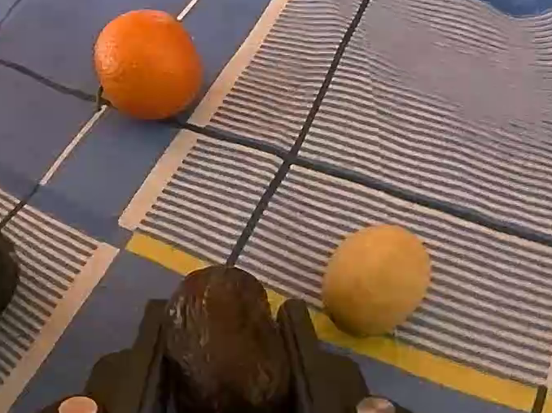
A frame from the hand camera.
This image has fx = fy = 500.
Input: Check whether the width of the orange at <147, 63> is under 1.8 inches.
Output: Yep.
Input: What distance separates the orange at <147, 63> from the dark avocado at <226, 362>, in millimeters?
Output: 103 millimeters.
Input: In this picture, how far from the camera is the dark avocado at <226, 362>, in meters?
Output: 0.094 meters.
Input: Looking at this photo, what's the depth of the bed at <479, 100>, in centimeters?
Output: 15.8 centimeters.
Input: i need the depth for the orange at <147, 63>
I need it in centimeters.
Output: 16.0 centimeters.
